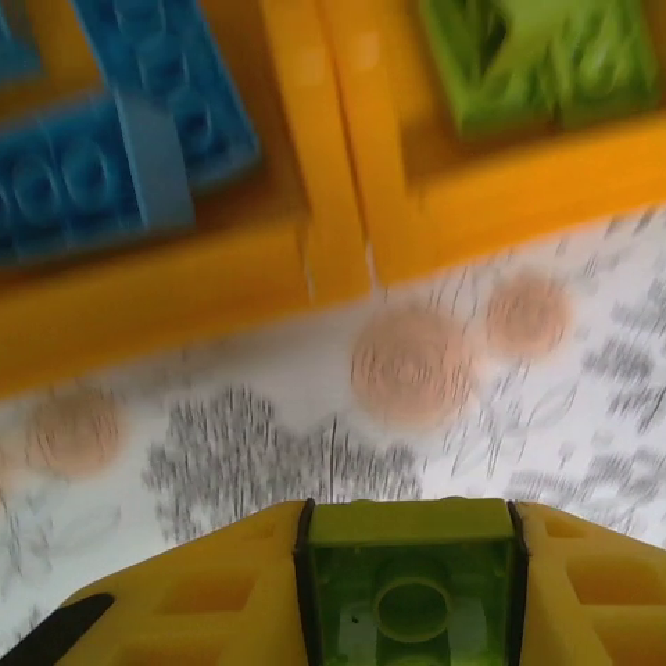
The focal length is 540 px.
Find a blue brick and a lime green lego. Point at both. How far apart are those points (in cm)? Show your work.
Blue brick: at (88, 176), depth ≈ 13.0 cm
Lime green lego: at (483, 38), depth ≈ 16.8 cm
Offset across the image ≈ 11.5 cm
Depth offset = 16.8 - 13.0 = 3.8 cm
Total distance = √(offset across the image² + depth offset²) = √(11.5² + 3.8²) = 12.1 cm
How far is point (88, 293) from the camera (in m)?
0.124
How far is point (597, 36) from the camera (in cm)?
17.3
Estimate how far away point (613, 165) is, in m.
0.142
